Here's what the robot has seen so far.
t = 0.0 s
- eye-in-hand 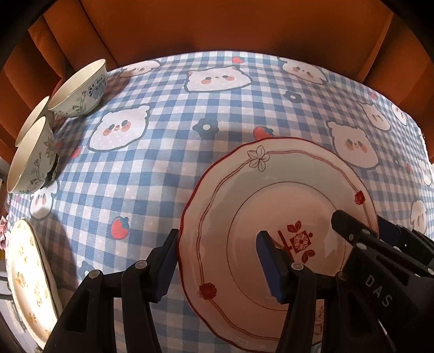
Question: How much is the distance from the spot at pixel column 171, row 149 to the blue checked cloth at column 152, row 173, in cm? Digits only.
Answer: 3.3

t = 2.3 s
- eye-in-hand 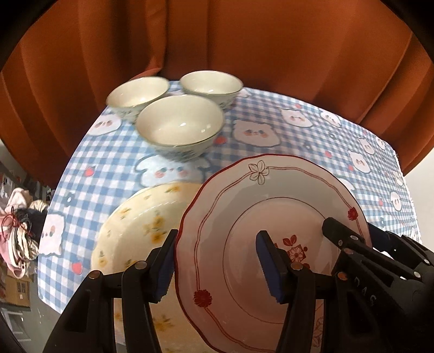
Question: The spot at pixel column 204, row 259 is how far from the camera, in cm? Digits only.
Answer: 10.6

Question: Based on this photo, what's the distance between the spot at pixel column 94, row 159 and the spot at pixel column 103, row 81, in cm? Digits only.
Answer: 28.4

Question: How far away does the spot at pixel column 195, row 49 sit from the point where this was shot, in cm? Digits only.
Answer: 30.6

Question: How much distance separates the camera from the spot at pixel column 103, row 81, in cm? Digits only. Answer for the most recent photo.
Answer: 31.7

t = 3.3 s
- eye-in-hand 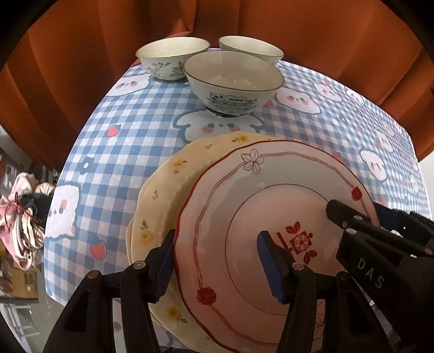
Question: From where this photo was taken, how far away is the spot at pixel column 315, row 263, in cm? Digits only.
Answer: 11.6

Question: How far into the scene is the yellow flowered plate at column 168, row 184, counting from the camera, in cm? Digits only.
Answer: 13.0

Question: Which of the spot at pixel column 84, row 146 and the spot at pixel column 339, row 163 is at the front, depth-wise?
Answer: spot at pixel column 339, row 163

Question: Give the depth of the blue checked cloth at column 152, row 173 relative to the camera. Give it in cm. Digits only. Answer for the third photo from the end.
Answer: 16.0

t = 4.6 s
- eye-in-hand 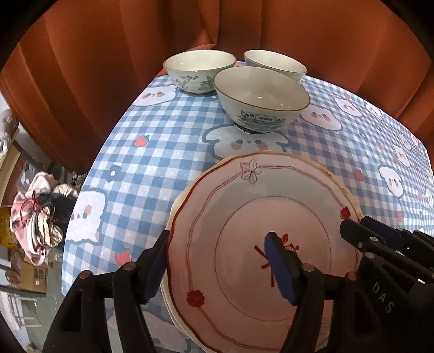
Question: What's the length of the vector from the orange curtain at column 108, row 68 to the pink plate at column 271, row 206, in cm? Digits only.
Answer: 54.6

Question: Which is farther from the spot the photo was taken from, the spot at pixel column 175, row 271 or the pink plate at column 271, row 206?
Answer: pink plate at column 271, row 206

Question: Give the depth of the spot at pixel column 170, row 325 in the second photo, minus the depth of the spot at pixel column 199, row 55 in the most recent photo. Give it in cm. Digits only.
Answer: -11.2

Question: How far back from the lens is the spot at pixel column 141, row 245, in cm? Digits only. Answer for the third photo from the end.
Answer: 17.2

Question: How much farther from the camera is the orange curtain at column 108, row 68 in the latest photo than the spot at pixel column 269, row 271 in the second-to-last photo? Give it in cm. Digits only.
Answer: 22.3

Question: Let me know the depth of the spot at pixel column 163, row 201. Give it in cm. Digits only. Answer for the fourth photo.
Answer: 18.2

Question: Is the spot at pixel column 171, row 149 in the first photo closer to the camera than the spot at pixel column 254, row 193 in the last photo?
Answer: no

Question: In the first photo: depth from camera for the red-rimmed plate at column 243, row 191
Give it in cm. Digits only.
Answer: 13.2

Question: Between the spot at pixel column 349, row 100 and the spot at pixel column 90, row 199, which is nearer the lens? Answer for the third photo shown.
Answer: spot at pixel column 90, row 199

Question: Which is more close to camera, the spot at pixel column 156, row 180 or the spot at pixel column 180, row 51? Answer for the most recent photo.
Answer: spot at pixel column 156, row 180

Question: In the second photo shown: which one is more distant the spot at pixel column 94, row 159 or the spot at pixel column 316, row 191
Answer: spot at pixel column 94, row 159

